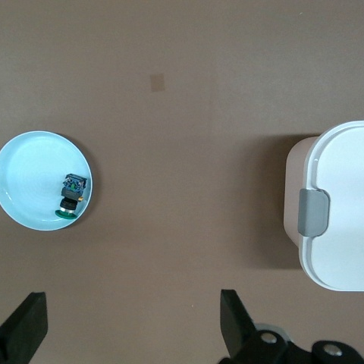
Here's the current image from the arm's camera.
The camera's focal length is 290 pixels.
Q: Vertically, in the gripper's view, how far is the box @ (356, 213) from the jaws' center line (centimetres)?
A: up by 0.5
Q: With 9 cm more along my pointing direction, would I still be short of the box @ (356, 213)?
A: yes
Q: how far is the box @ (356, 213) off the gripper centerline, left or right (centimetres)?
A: right by 28.1
